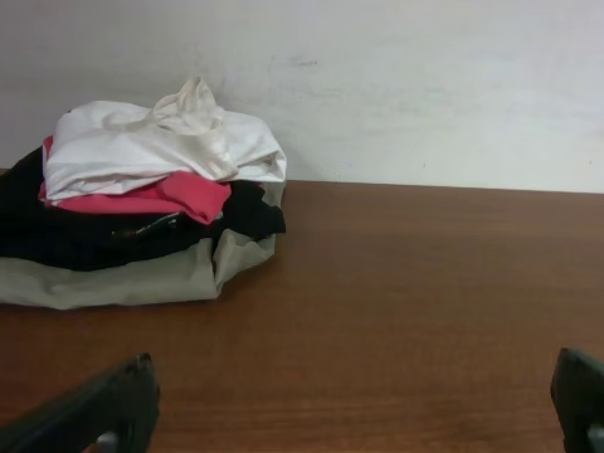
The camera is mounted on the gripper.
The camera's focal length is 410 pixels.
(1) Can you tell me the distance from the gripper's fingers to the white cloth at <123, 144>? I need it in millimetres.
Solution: around 389 millimeters
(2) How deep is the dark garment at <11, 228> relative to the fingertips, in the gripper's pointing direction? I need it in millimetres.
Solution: around 250 millimeters
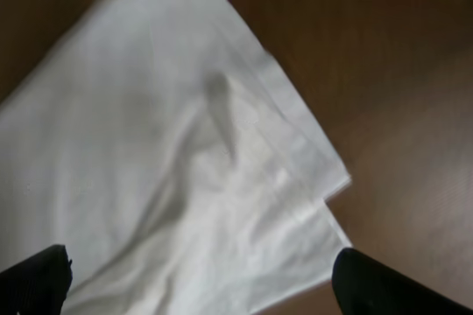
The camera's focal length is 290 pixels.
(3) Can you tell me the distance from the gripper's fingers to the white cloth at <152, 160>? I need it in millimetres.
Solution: around 183 millimeters
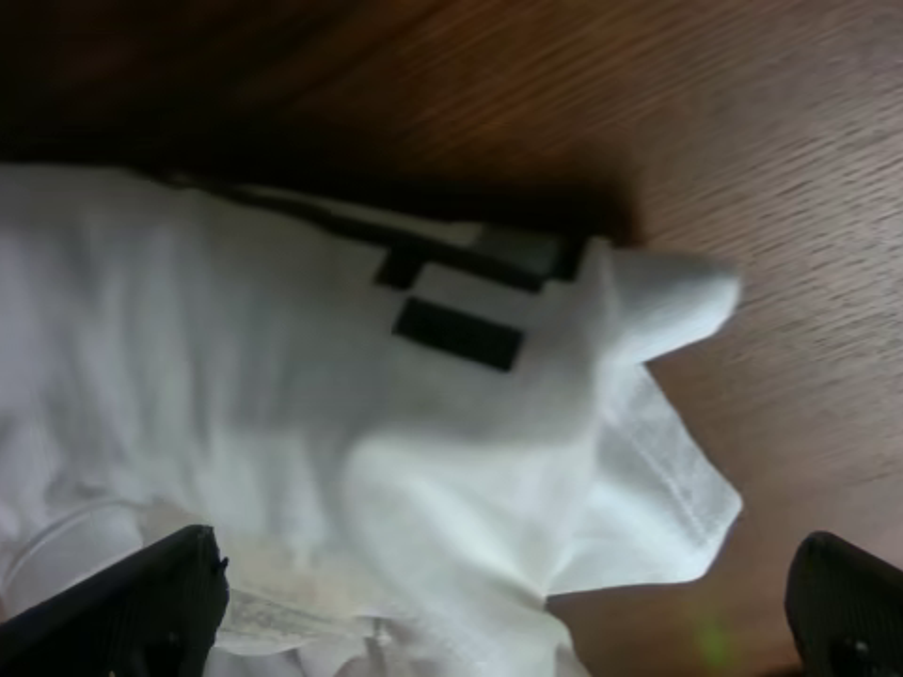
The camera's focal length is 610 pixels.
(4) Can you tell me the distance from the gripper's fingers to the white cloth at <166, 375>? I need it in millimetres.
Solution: around 88 millimeters
